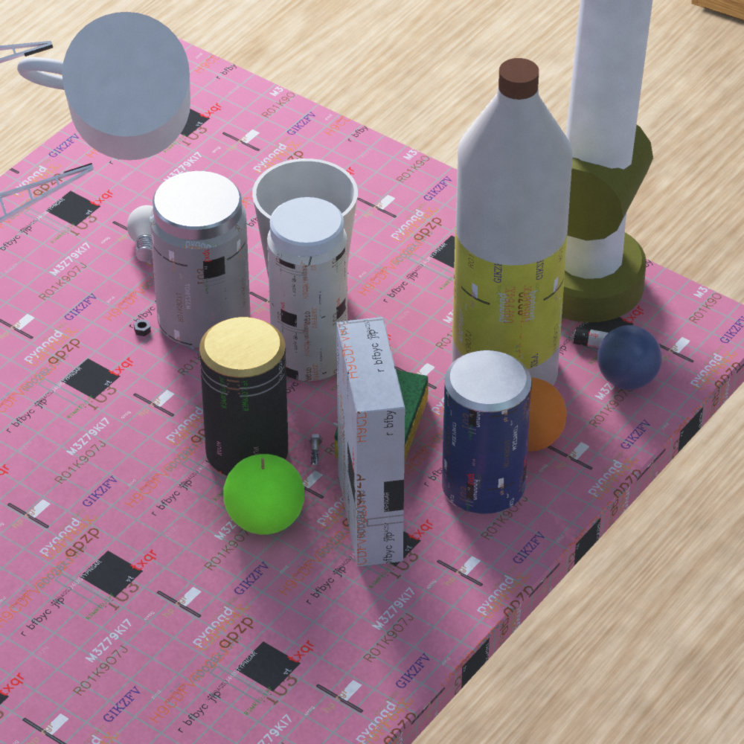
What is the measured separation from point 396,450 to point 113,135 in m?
0.311

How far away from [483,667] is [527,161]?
1180 mm

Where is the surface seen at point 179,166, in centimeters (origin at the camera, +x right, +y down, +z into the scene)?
(-17.2, -18.4, 241.8)

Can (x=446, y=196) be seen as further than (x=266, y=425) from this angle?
Yes

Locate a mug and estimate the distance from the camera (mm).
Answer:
(121, 84), 1933 mm

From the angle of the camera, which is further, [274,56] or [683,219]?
[274,56]

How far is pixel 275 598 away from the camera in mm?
2054

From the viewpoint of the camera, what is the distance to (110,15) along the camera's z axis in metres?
1.938

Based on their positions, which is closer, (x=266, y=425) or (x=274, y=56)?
(x=266, y=425)

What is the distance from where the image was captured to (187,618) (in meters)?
2.040

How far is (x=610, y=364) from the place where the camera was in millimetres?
2186

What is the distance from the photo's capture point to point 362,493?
79.50 inches

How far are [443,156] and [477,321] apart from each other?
64.23 inches

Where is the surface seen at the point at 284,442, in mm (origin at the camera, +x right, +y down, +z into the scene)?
(-69, 56, 2137)

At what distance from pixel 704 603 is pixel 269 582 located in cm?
120.7

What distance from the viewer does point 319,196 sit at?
7.436 ft

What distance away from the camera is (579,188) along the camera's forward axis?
2180 mm

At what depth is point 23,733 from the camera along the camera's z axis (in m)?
1.961

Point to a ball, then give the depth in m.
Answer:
[629, 357], 2.178 m
